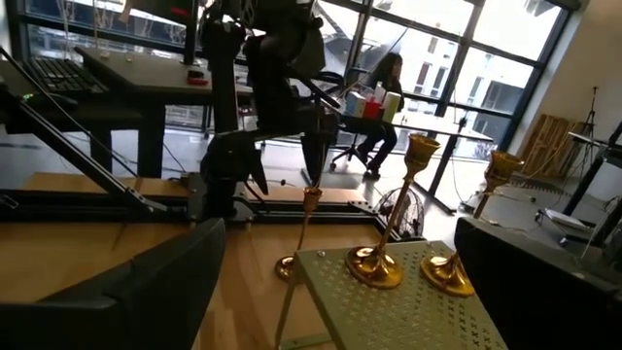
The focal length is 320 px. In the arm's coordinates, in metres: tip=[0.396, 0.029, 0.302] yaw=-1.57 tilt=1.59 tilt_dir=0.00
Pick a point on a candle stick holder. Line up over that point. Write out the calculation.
Candle stick holder: pixel (312, 195)
Spot straight below the gripper: below the image
Error right in the image ≈ 0.009 m
Error up in the image ≈ 0.358 m
Image right, in the arm's axes = (cos(yaw), sin(yaw)) = (cos(-1.57), sin(-1.57)) = (0.001, -1.000)
Image up, in the arm's axes = (-sin(yaw), cos(yaw)) = (1.000, 0.001)
Move = error right * image right + error up * image up = 0.009 * (0.001, -1.000) + 0.358 * (1.000, 0.001) = (0.358, -0.009) m
New position = tip + move = (0.396, 0.029) + (0.358, -0.009) = (0.754, 0.020) m
Distance to move = sqrt(0.358^2 + (-0.009)^2) = 0.358 m
Lined up already (within 0.02 m)? 0.358 >= 0.02, so no
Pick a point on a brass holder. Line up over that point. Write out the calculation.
Brass holder: pixel (374, 267)
Spot straight below the gripper: below the image
Error right in the image ≈ 0.081 m
Error up in the image ≈ 0.196 m
Image right, in the arm's axes = (cos(yaw), sin(yaw)) = (cos(-1.57), sin(-1.57)) = (0.001, -1.000)
Image up, in the arm's axes = (-sin(yaw), cos(yaw)) = (1.000, 0.001)
Move = error right * image right + error up * image up = 0.081 * (0.001, -1.000) + 0.196 * (1.000, 0.001) = (0.196, -0.081) m
New position = tip + move = (0.396, 0.029) + (0.196, -0.081) = (0.592, -0.052) m
Distance to move = sqrt(0.196^2 + (-0.081)^2) = 0.212 m
Lined up already (within 0.02 m)? 0.212 >= 0.02, so no
